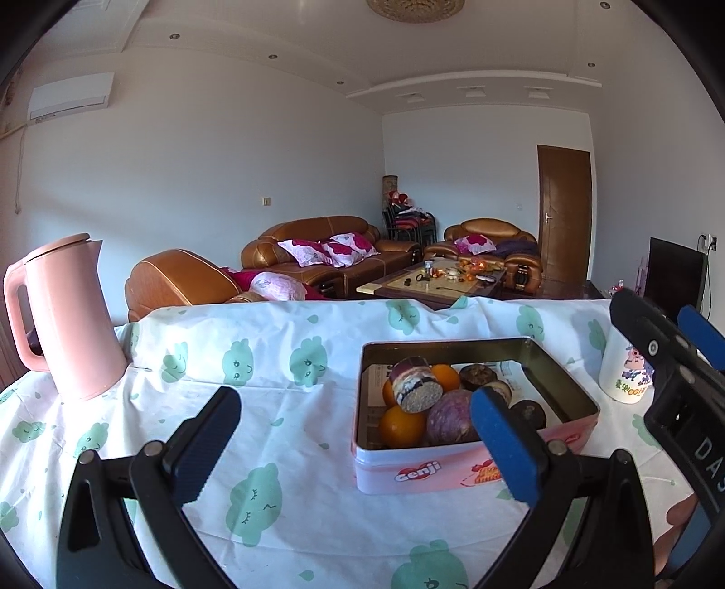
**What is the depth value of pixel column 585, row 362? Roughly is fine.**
Somewhere near 27 cm.

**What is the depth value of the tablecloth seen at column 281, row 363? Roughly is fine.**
Somewhere near 32 cm.

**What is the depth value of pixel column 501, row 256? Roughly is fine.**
Somewhere near 309 cm.

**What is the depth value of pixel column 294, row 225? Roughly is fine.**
Somewhere near 284 cm.

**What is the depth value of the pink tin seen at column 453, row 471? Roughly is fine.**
Somewhere near 16 cm.

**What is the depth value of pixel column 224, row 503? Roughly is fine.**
Somewhere near 15 cm.

